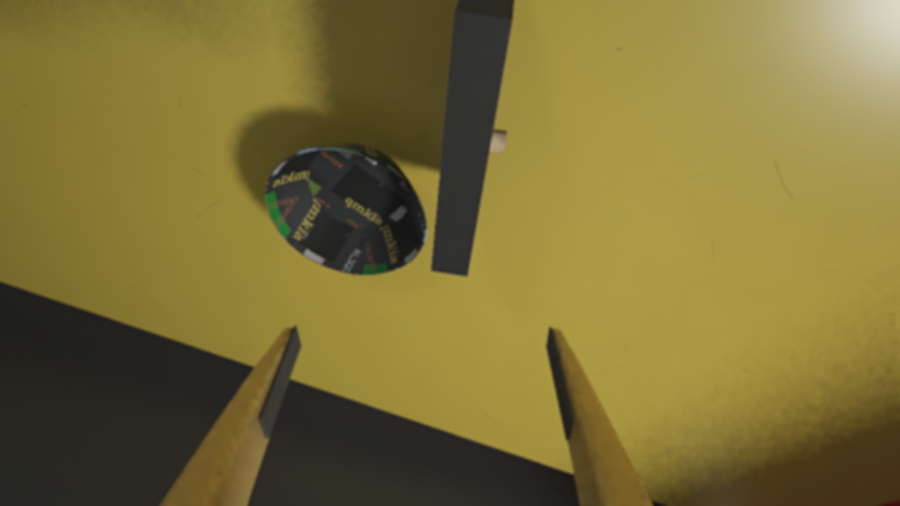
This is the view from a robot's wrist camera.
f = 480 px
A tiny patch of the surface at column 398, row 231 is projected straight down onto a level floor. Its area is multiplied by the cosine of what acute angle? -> 60°
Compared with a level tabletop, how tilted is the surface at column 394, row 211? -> 1°
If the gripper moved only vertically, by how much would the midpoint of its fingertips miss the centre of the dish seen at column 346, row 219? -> 0.109 m
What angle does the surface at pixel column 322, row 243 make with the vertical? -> 27°
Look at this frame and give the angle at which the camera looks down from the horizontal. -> 45°
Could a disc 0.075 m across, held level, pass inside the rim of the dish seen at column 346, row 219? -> yes
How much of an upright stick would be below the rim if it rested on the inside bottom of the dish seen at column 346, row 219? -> 0.033 m
